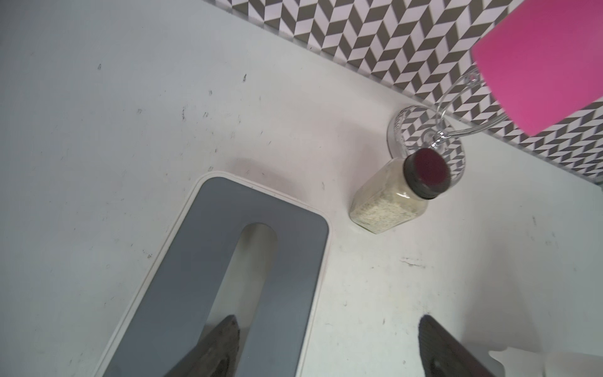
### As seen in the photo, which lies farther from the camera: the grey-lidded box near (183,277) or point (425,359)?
Seen from the camera, of the grey-lidded box near (183,277) and point (425,359) the further one is the grey-lidded box near (183,277).

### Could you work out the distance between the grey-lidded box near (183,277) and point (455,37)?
The grey-lidded box near (183,277) and point (455,37) are 47cm apart.

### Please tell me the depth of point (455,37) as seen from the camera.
Looking through the camera, point (455,37) is about 33cm away.

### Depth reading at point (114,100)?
Along the camera's viewing axis, point (114,100) is 25cm out.

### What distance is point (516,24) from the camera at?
The image puts point (516,24) at a depth of 15cm.

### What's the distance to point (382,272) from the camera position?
The depth of point (382,272) is 27cm.

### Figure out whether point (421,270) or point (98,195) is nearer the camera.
Between point (98,195) and point (421,270), the one more in the foreground is point (98,195).

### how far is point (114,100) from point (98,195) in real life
The Euclidean distance from point (98,195) to point (114,100) measures 11cm.

